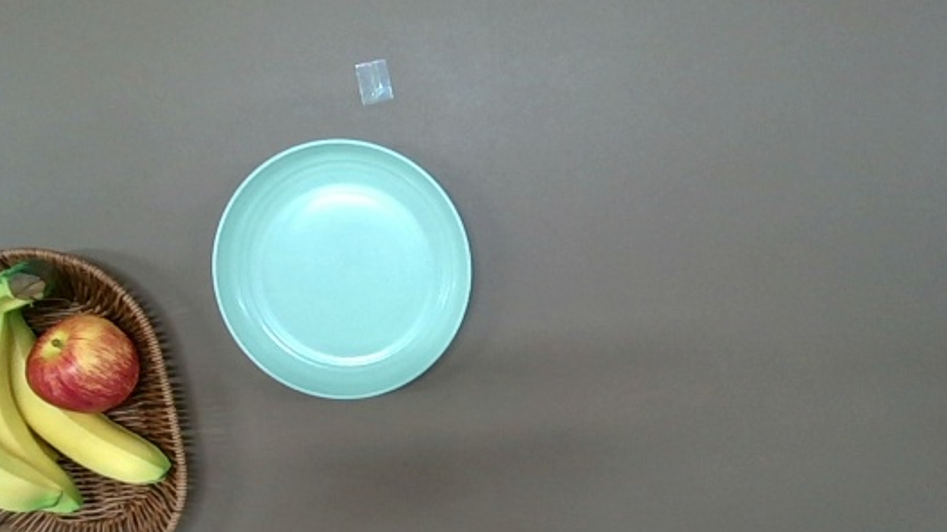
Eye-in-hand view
Prompt: Compare the true physical dimensions of the mint-green plate at <340, 266> and the red-yellow apple at <79, 362>. Which is smaller?
Response: red-yellow apple

Prompt: In the image, going from the red-yellow apple at <79, 362> to the mint-green plate at <340, 266>, is the direction up or down?
Response: up

Prompt: For reaching the brown wicker basket at <121, 527>, does the red-yellow apple at <79, 362> go up or down in the picture?
Response: down

Prompt: For the mint-green plate at <340, 266>, the stationary target, which direction must the brown wicker basket at <121, 527> be moved horizontally in the image?
Response: right

Prompt: To reach the mint-green plate at <340, 266>, which way would the red-yellow apple at <79, 362> need to slide across the image, right or left?
Response: right

